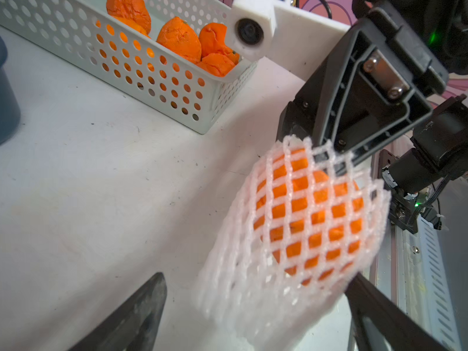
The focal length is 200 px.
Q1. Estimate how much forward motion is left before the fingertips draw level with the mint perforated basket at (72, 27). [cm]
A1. 19.0cm.

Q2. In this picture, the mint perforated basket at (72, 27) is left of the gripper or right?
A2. Left.

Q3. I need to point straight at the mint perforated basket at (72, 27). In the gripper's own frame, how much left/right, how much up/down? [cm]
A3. Left 19.6cm, up 12.3cm.

